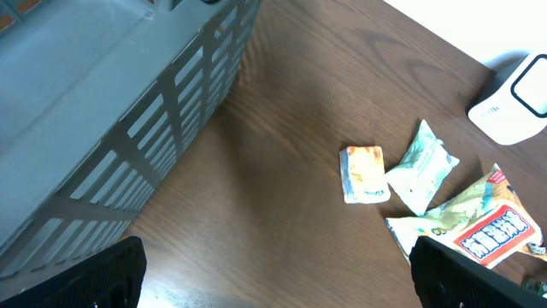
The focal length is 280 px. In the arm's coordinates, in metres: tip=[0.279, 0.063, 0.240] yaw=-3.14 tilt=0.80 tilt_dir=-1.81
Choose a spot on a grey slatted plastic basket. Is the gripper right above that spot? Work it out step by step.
Grey slatted plastic basket: at (71, 206)
Spot straight below the gripper: (223, 247)
Offset right in the picture ~ -0.079 m
Offset up in the picture ~ 0.017 m
Picture right, in the arm's axes = (cos(yaw), sin(yaw)) = (cos(-3.14), sin(-3.14)) = (-1.000, -0.002)
Picture up, in the arm's axes = (-sin(yaw), cos(yaw)) = (0.002, -1.000)
Move = offset right * picture right + offset up * picture up = -0.079 * (-1.000, -0.002) + 0.017 * (0.002, -1.000) = (0.079, -0.017) m
New position = tip + move = (0.279, 0.063) + (0.079, -0.017) = (0.358, 0.046) m
Length of the move = sqrt(0.079**2 + (-0.017)**2) = 0.081 m
Lined up (within 0.02 m)? 0.081 >= 0.02, so no
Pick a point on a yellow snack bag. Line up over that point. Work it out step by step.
Yellow snack bag: at (481, 222)
Spot straight below the gripper: (223, 247)
Offset right in the picture ~ 0.306 m
Offset up in the picture ~ 0.031 m
Picture right, in the arm's axes = (cos(yaw), sin(yaw)) = (cos(-3.14), sin(-3.14)) = (-1.000, -0.002)
Picture up, in the arm's axes = (-sin(yaw), cos(yaw)) = (0.002, -1.000)
Move = offset right * picture right + offset up * picture up = 0.306 * (-1.000, -0.002) + 0.031 * (0.002, -1.000) = (-0.306, -0.032) m
New position = tip + move = (0.279, 0.063) + (-0.306, -0.032) = (-0.027, 0.031) m
Length of the move = sqrt((-0.306)**2 + (-0.032)**2) = 0.308 m
Lined up before the move (within 0.02 m)? 0.308 >= 0.02, so no
